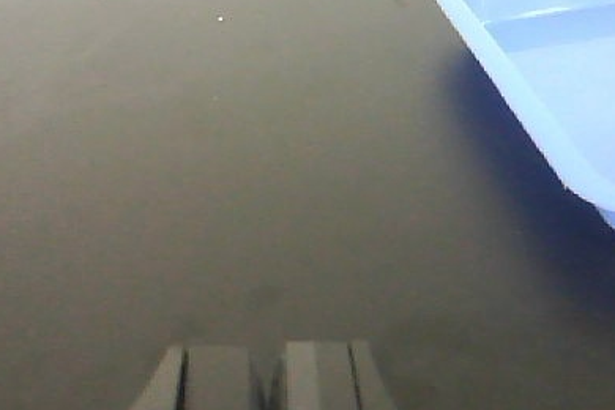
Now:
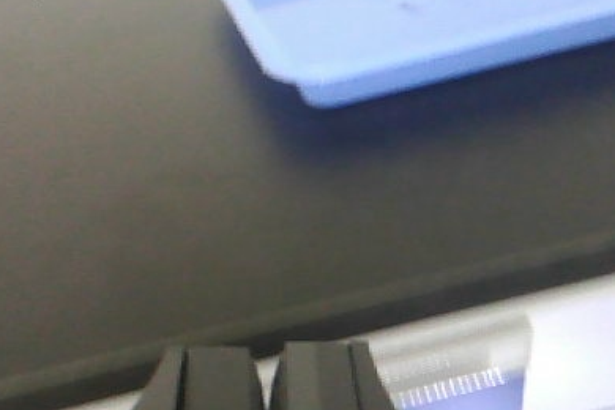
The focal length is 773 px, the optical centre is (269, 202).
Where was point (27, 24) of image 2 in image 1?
[209, 56]
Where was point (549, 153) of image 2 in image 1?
out of view
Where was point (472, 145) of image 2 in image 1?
out of view
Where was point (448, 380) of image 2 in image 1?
out of view
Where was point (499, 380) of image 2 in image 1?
out of view
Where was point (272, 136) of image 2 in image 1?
[558, 275]
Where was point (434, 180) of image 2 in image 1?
out of view
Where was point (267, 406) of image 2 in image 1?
on the gripper
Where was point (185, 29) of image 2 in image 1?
[407, 83]
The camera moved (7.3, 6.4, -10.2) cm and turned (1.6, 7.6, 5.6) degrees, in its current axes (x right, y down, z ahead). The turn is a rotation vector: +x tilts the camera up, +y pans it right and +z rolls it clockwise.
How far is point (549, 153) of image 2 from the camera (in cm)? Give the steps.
In image 1: out of view, so can't triangulate
Depth ≈ 37.5 cm
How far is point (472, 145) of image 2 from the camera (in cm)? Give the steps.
In image 1: out of view, so can't triangulate
Depth ≈ 38.8 cm
